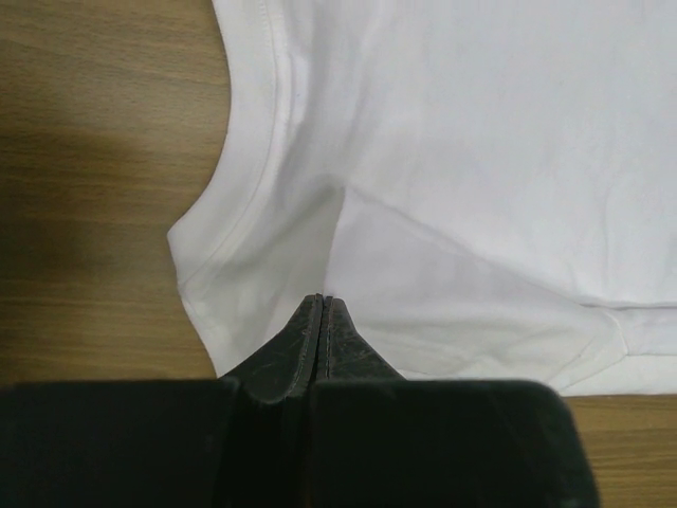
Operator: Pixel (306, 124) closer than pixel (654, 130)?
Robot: yes
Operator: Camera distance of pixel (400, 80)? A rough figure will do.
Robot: about 8 inches
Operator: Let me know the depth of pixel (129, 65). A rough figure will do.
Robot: about 7 inches
